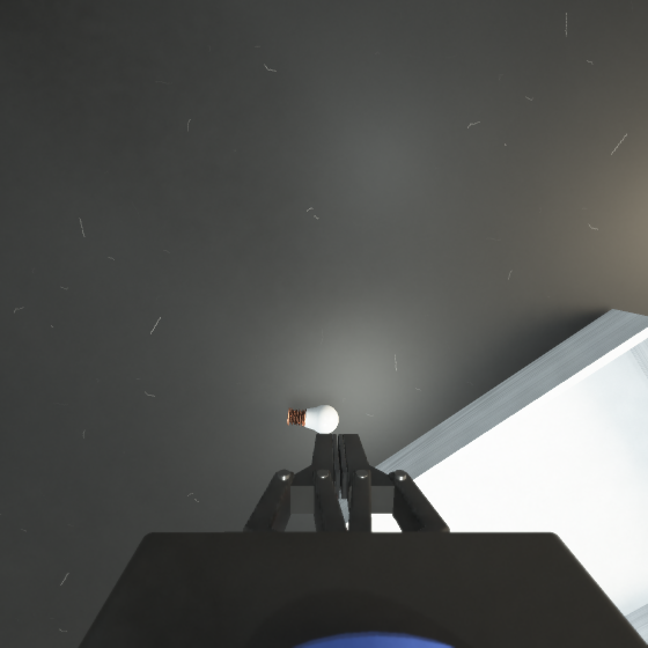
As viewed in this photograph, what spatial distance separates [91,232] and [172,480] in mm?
180

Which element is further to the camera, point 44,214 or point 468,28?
point 44,214

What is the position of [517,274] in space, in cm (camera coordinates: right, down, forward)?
(12.6, -3.2, 23.8)

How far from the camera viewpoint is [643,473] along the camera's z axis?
0.866 ft

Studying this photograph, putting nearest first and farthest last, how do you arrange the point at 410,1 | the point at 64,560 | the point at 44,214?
the point at 410,1, the point at 44,214, the point at 64,560

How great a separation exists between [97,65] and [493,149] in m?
0.24

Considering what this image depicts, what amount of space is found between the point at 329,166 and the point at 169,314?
0.458ft

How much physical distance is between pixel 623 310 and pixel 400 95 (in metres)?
0.20

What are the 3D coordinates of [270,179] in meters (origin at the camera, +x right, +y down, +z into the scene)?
(-0.033, -0.089, 0.226)

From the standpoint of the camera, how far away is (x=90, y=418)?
25.8 cm

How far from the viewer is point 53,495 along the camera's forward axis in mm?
270

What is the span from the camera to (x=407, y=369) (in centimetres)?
25.1

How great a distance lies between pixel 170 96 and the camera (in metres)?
0.22

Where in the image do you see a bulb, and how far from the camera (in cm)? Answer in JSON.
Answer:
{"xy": [315, 418], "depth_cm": 24.1}

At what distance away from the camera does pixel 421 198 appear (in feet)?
0.75

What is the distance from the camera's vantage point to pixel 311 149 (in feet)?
0.73

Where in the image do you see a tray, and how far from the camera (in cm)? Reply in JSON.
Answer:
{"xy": [553, 457], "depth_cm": 26.1}

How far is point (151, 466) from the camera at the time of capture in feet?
0.87

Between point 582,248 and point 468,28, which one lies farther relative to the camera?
point 582,248
